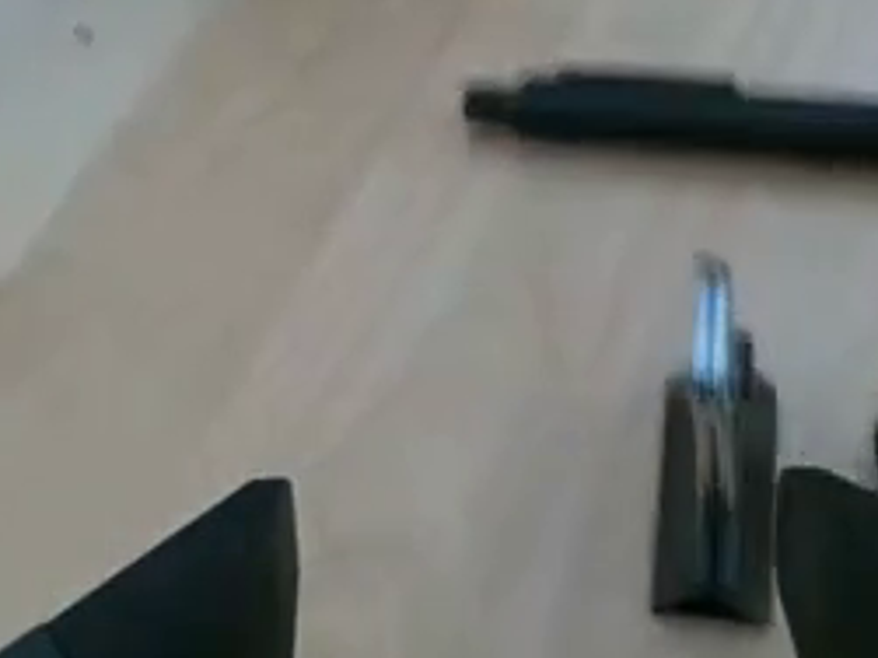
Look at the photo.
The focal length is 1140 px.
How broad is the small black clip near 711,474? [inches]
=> 0.6
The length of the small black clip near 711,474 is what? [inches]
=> 1.8
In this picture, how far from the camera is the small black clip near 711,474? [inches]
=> 5.7
